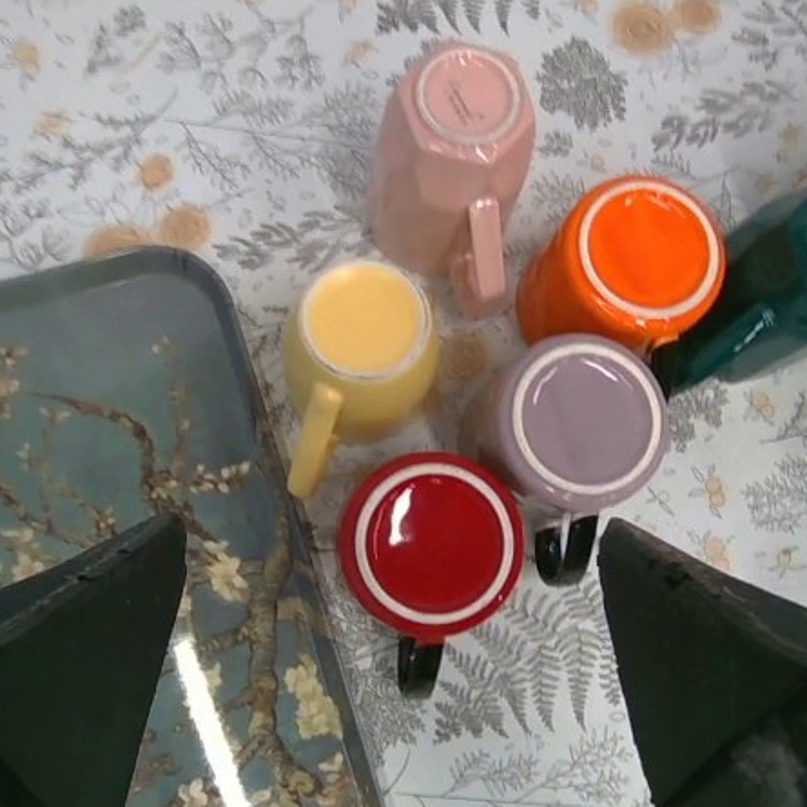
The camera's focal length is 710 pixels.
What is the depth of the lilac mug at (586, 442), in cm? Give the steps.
Physical span ≈ 8.2 cm
Edges: (513, 489), (663, 394)
Span in the image = √((663 - 513)² + (489 - 394)²) = 178 px
Distance = focal length × physical span / span in the image = 710 × 8.2 / 178 = 32.7 cm
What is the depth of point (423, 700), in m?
0.38
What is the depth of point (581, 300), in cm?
33.7
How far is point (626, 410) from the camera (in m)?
0.33
